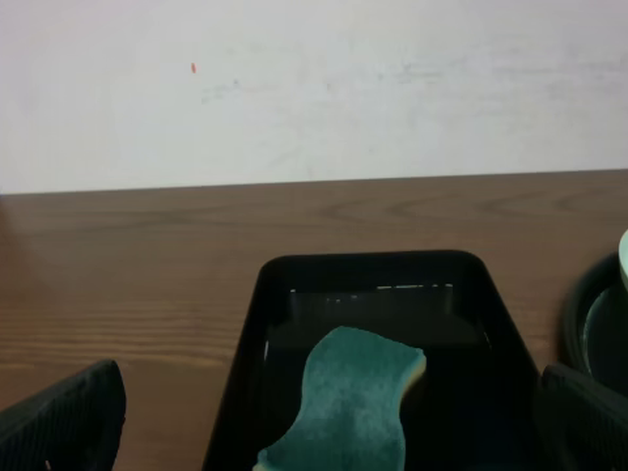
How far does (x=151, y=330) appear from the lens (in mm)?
356

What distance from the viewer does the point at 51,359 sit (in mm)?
335

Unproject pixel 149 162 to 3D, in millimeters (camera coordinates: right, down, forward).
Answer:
(-230, -102, 605)

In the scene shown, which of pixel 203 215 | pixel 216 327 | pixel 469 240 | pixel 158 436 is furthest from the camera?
pixel 203 215

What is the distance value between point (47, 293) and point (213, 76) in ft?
1.036

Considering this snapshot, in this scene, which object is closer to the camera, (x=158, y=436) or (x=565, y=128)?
(x=158, y=436)

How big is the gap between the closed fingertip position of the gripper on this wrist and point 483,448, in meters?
0.202

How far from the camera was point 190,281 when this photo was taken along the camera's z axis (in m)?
0.412

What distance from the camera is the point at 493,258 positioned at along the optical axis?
0.418m

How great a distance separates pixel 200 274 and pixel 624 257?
1.245ft

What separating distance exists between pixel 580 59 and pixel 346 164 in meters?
0.320

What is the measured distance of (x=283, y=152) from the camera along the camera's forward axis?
589 mm

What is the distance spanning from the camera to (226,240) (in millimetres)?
478

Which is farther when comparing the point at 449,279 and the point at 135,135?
the point at 135,135

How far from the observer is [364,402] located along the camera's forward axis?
0.801 ft

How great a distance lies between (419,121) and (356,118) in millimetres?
83

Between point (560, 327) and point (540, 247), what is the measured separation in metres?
0.122

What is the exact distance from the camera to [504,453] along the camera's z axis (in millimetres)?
242

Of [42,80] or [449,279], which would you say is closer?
[449,279]

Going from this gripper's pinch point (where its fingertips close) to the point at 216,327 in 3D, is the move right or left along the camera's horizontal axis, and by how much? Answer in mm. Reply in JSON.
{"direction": "left", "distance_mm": 83}

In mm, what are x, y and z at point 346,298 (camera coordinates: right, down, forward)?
(28, 54, 363)

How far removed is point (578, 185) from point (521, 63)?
18.0cm

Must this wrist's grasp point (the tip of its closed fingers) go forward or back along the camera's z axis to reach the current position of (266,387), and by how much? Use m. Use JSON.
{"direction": "forward", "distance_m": 0.199}

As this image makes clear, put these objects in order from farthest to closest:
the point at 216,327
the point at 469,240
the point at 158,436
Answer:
1. the point at 469,240
2. the point at 216,327
3. the point at 158,436

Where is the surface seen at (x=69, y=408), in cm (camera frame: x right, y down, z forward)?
(-4.4, 3.1, 7.8)

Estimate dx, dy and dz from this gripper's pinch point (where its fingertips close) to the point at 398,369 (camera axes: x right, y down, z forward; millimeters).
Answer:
(51, 51, 170)

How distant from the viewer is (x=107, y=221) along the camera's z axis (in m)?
0.533
